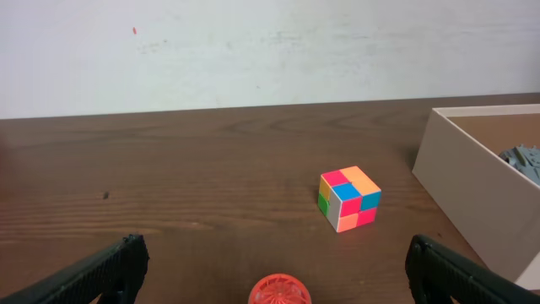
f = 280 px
Q1. Where do I need to move, side to side and up and down, to be pointing at the orange round toy located at (278, 290)? (Unit: centimeters)
A1. 0.6 centimetres to the right, then 13.2 centimetres down.

Q2. The multicoloured cube located at (349, 192) on the left side of the tool?
A2. No.

Q3. fingers to the grey toy located at (521, 157) how far
(Unit: centimeters)
A3. 35.5 centimetres.

Q4. How far forward, along the gripper's axis, is the multicoloured cube located at (349, 192) from the tips of the jaws? (Unit: centimeters)
A4. 17.3 centimetres.

